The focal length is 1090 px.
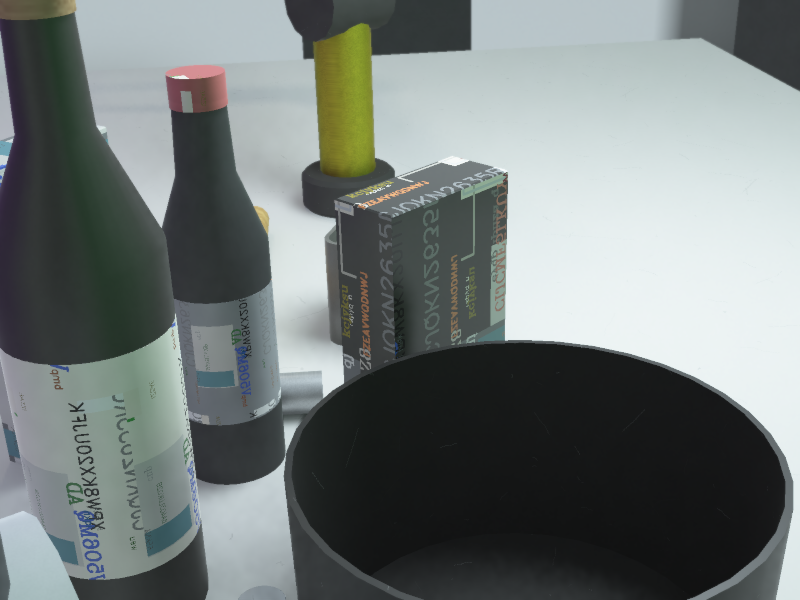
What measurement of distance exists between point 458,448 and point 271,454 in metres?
0.134

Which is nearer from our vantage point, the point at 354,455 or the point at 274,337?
the point at 354,455

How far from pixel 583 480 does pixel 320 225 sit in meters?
0.496

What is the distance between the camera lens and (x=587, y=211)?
3.295 ft

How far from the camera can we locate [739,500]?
0.473 metres

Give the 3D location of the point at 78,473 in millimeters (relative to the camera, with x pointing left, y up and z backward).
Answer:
(137, -74, -465)

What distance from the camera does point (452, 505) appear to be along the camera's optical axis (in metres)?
0.558

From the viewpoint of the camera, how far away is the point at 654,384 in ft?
1.661

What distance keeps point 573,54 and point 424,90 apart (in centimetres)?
28.8

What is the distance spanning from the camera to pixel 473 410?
53.8 centimetres

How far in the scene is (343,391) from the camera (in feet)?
1.607

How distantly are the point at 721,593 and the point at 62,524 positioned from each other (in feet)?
0.923

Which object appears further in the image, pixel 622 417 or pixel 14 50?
pixel 622 417

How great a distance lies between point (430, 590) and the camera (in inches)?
20.91

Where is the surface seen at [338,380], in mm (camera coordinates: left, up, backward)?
(41, -54, -729)

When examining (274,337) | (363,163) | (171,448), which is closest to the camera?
(171,448)

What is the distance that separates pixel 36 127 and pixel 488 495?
28.6 centimetres

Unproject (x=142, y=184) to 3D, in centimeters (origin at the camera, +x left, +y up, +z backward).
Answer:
(26.1, 11.7, -110.3)

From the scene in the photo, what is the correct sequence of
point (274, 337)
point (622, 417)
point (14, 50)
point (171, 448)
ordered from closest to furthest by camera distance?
point (14, 50), point (171, 448), point (622, 417), point (274, 337)

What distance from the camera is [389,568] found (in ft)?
1.794

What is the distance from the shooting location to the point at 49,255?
42.6 centimetres

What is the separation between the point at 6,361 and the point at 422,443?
19.9 cm
